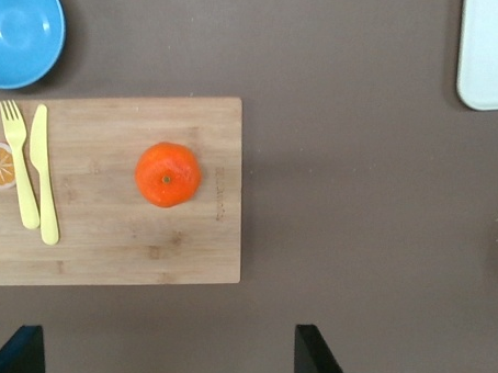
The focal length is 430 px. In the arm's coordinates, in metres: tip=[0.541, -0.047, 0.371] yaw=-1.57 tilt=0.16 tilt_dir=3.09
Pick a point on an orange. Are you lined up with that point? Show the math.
Orange: at (169, 176)
Going straight down, the gripper lands at: (190, 159)
Error right in the image ~ -0.023 m
Error up in the image ~ -0.014 m
Image right, in the arm's axes = (cos(yaw), sin(yaw)) = (cos(-1.57), sin(-1.57)) = (0.001, -1.000)
Image up, in the arm's axes = (-sin(yaw), cos(yaw)) = (1.000, 0.001)
Move = error right * image right + error up * image up = -0.023 * (0.001, -1.000) + (-0.014) * (1.000, 0.001) = (-0.014, 0.023) m
Goal = tip + move = (0.541, -0.047) + (-0.014, 0.023) = (0.527, -0.024) m
Length of the move = sqrt((-0.014)**2 + 0.023**2) = 0.027 m
Lined up (within 0.02 m)? 0.027 >= 0.02, so no
